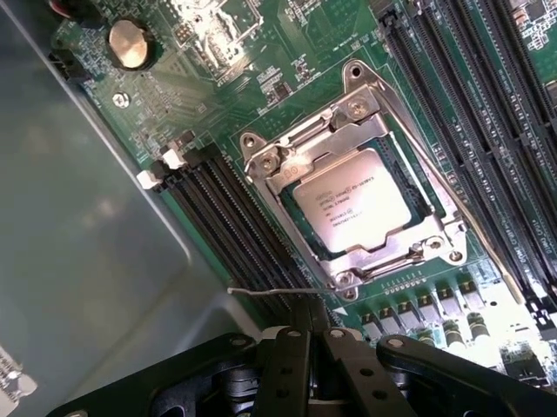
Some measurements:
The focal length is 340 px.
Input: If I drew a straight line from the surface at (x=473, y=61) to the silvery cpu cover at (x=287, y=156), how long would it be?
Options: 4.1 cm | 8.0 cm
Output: 8.0 cm
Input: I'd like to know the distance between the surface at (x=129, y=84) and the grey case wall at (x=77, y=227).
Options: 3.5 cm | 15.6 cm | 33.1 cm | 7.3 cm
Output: 7.3 cm
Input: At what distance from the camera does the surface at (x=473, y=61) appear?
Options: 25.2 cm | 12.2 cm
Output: 12.2 cm
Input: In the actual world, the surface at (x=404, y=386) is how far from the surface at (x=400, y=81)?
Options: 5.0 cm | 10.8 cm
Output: 10.8 cm
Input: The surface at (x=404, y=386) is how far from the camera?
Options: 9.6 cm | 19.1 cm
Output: 9.6 cm
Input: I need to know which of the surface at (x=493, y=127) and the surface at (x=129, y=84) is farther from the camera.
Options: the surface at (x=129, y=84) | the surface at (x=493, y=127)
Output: the surface at (x=129, y=84)
